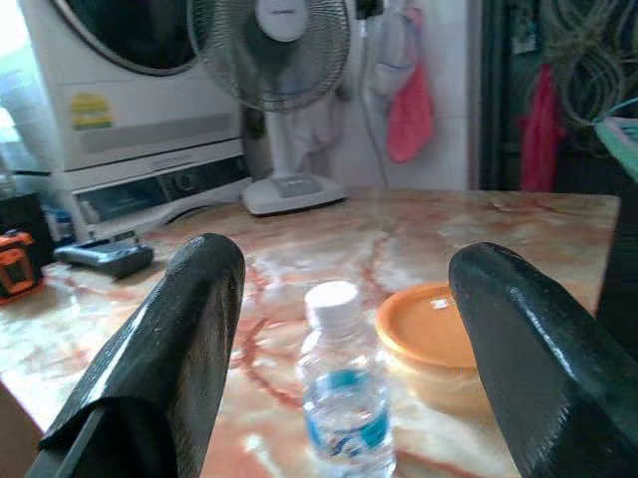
point (151,186) distance from viewpoint: 1.08 m
deeper of point (233,66) and point (458,461): point (233,66)
range to point (514,128): 1.02 m
point (359,248) distance from point (233,66): 0.49 m
d(point (458,461), point (514,128)): 0.95 m
